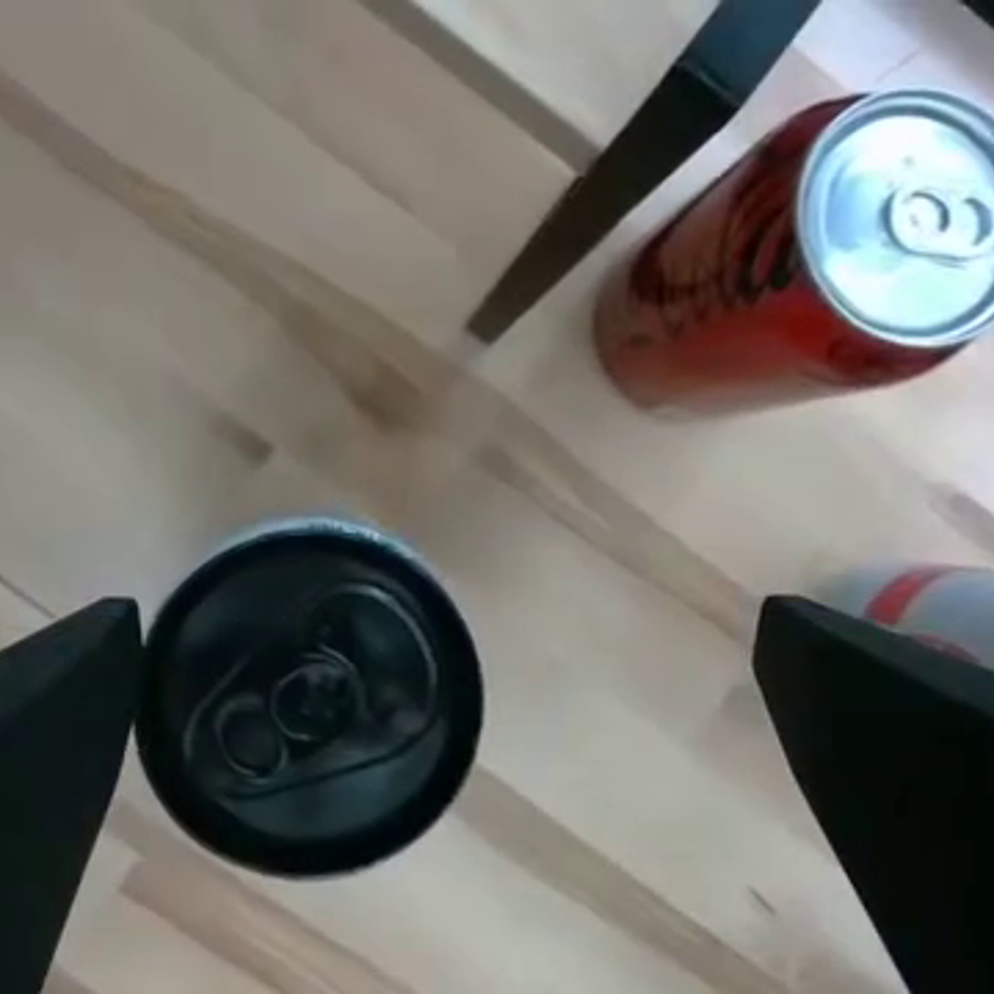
Question: Straight-line distance, gripper fingertips to the red can at pixel 846,233? In mm, please. A rough figure will do. Don't use digits.
Answer: One hundred thirty-three millimetres.

Question: Straight-line distance, gripper fingertips to the black-topped can at pixel 310,699? In mm, please. A rough figure will do. Don't use digits.
Answer: Forty millimetres.

